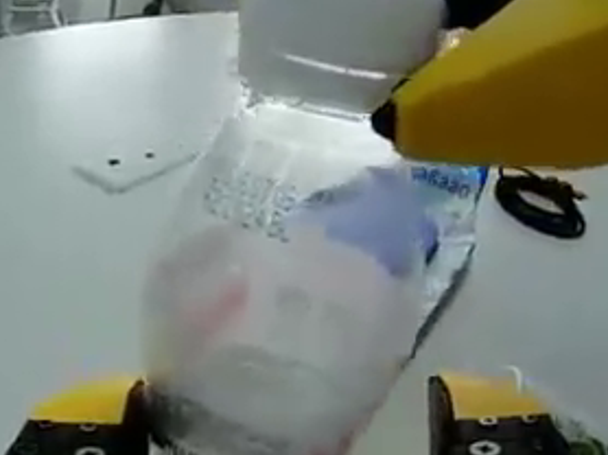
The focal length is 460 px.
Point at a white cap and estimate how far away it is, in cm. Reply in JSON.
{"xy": [331, 31], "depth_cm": 5.9}
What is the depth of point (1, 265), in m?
0.230
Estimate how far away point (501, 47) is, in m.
0.061
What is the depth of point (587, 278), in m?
0.319
